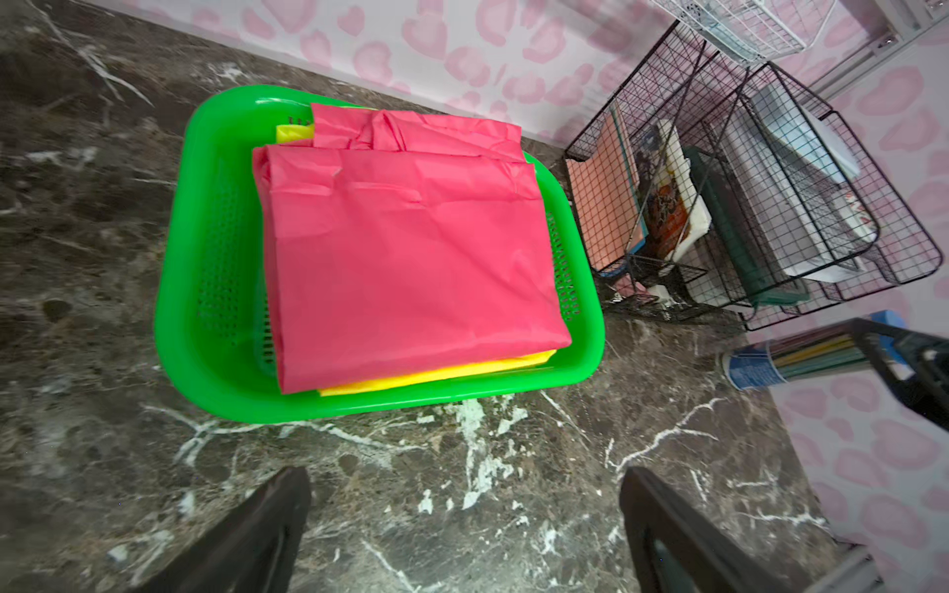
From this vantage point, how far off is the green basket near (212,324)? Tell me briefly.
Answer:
Depth: 24.3 cm.
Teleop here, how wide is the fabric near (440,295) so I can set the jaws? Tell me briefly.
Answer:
I'd say 25.6 cm.
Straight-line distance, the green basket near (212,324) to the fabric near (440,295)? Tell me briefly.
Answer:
Roughly 16.7 cm.
